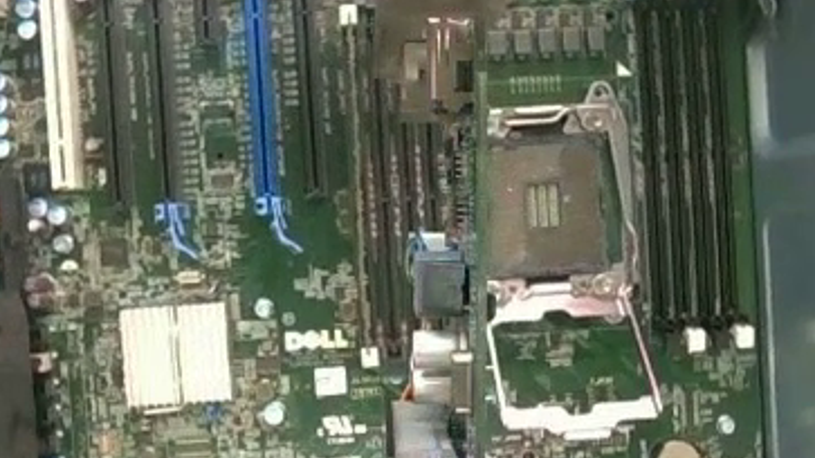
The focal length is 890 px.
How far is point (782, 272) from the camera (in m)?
0.361
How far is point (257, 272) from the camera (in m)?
0.373
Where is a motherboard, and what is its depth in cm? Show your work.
Location: (241, 214)
Opposite edges: (1, 213), (745, 162)
Span in the image = √((745 - 1)² + (213 - 162)²) = 746 px
True span ≈ 31.1 cm
Distance = focal length · true span / span in the image = 890 · 31.1 / 746 = 37.1 cm
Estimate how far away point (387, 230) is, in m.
0.372
